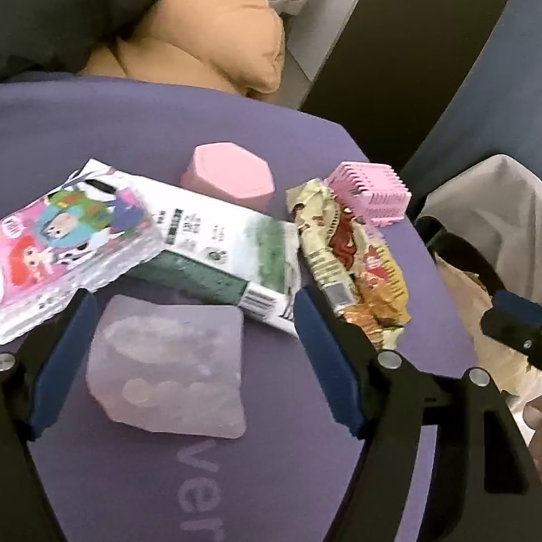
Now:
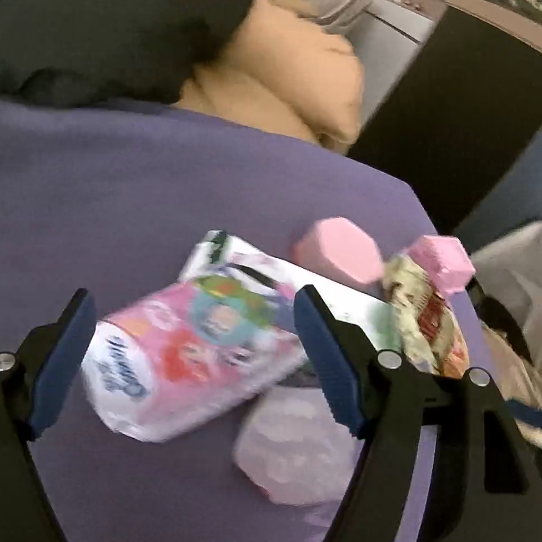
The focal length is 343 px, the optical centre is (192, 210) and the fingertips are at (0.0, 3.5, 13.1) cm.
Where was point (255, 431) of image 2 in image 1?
[113, 349]
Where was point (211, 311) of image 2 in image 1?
[53, 219]
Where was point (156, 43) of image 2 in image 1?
[68, 21]
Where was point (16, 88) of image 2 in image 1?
out of view
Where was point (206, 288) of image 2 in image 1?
[53, 201]
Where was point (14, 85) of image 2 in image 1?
out of view
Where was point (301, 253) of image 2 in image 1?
[184, 179]
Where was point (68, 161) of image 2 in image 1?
out of view
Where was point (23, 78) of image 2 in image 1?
out of view
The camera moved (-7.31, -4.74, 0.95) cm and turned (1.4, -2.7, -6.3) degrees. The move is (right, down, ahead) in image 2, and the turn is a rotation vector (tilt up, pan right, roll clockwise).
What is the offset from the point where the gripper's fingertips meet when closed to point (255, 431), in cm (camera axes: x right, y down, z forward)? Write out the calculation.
Match in image 1: (113, 349)
Lens distortion: too large to triangulate
Depth: about 14.8 cm
Right of the camera: about 3.2 cm
Down from the camera: about 11.5 cm
Offset = (right, down, depth) - fingertips = (3.2, 11.5, 14.8) - (0.0, 3.5, 13.1) = (3.2, 8.0, 1.7) cm
Between the fingers? no
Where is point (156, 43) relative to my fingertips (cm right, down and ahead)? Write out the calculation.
Match in image 1: (68, 21)
Lens distortion: too large to triangulate
Depth: about 30.6 cm
Right of the camera: about -3.5 cm
Down from the camera: about -16.4 cm
Offset = (right, down, depth) - fingertips = (-3.5, -16.4, 30.6) - (0.0, 3.5, 13.1) = (-3.5, -19.9, 17.5) cm
Between the fingers? no
